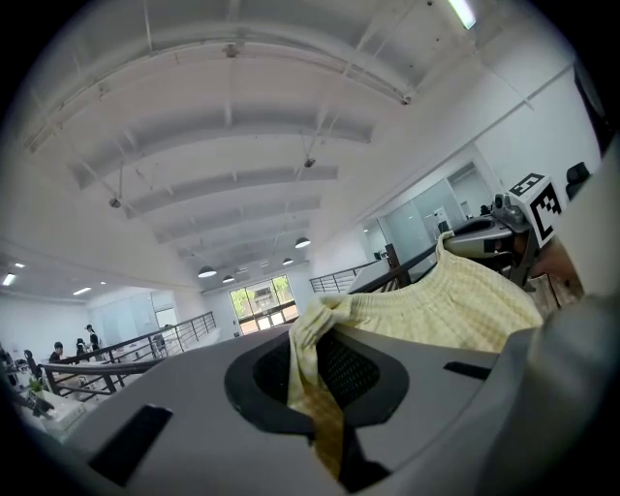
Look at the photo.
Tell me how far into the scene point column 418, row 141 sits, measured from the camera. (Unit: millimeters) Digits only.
1988
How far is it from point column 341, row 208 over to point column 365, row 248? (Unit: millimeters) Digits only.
1565
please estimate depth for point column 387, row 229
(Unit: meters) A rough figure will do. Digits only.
5.28
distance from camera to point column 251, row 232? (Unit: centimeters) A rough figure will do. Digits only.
543
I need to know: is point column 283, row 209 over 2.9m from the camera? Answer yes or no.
Yes.
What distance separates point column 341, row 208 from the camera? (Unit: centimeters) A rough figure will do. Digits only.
480
